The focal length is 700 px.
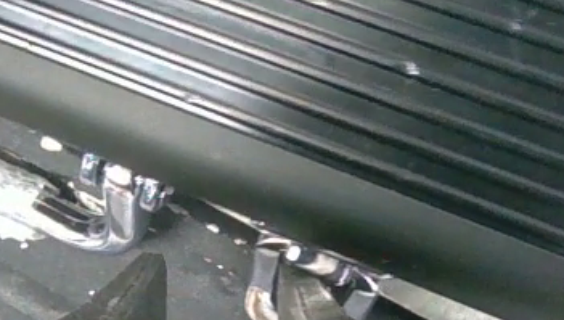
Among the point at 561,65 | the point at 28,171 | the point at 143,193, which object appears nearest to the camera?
the point at 561,65

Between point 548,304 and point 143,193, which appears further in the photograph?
point 143,193

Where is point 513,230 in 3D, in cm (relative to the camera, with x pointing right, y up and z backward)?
(3.3, -1.0, -10.2)

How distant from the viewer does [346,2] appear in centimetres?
10.2

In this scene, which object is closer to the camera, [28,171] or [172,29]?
[172,29]

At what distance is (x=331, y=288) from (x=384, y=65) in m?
0.055

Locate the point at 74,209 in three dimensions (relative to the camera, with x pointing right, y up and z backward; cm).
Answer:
(-5.4, -1.3, -17.7)

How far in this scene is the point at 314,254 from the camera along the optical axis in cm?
13.2

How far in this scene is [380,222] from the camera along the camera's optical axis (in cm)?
10.5

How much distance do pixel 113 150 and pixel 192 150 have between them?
0.047 ft

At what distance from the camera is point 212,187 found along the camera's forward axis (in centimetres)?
11.1

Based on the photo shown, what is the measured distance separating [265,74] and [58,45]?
0.113ft

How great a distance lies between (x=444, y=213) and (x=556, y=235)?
0.052 ft

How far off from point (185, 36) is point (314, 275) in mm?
55

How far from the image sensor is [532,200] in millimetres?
101

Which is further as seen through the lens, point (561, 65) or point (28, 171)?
point (28, 171)

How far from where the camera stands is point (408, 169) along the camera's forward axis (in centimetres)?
10.4

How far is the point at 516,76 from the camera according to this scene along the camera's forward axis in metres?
0.100

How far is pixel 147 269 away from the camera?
0.137 metres

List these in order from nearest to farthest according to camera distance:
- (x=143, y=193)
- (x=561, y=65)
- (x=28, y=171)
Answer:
(x=561, y=65), (x=143, y=193), (x=28, y=171)

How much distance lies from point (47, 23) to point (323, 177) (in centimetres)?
5.0

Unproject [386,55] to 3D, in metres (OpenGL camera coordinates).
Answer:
(0.015, 0.015, -0.103)

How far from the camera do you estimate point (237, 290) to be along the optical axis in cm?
17.8
